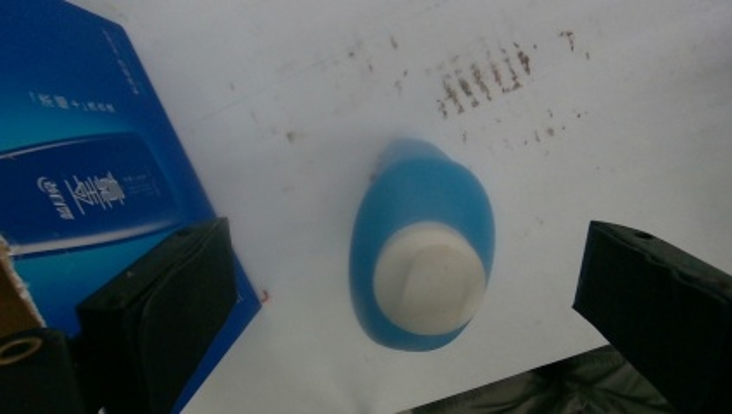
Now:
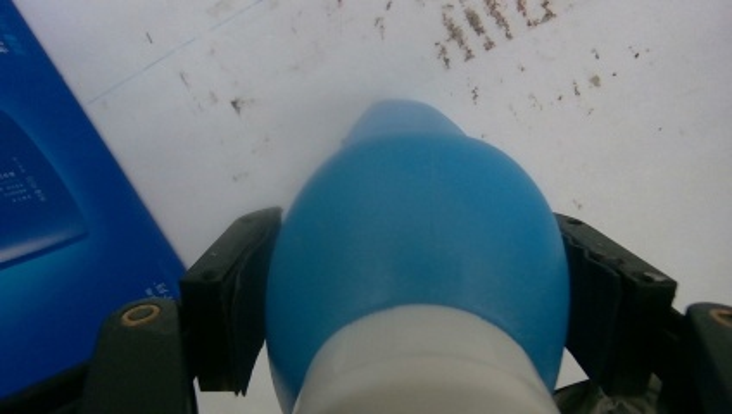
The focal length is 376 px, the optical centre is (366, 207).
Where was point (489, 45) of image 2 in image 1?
[475, 104]
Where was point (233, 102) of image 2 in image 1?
[288, 135]
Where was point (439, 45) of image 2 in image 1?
[440, 102]
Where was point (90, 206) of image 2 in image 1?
[183, 203]
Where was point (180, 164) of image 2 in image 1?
[243, 178]
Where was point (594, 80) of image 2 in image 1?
[550, 131]
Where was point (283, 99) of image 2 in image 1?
[326, 134]
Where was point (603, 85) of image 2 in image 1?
[556, 135]
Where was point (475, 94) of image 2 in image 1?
[465, 136]
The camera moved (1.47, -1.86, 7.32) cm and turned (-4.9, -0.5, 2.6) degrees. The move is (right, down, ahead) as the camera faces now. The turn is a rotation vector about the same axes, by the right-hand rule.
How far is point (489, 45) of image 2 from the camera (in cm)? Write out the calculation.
Same point in image 1: (475, 104)
Lens distortion: small
Corrected for the turn = (475, 104) rotated by (4.9, 0.5, -2.6) degrees = (476, 63)
Disparity in y = 63 - 45 = 18 px
Pixels from centre = 63 - 207 = -144 px
Depth = (focal length * move down - pixels from centre * move ahead) / disparity = (376 * (-1.86) - (-144) * 7.32) / 18 = (-699.36 - (-1054.08)) / 18 = 354.72 / 18 = 19.7 cm
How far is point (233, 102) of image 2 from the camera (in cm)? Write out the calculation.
Same point in image 1: (288, 135)
Lens distortion: small
Corrected for the turn = (288, 135) rotated by (4.9, 0.5, -2.6) degrees = (286, 105)
Disparity in x = 286 - 233 = 53 px
Pixels from centre = 286 - 366 = -80 px
Depth = (focal length * move right - pixels from centre * move ahead) / disparity = (376 * 1.47 - (-80) * 7.32) / 53 = (552.72 - (-585.6)) / 53 = 1138.32 / 53 = 21.5 cm
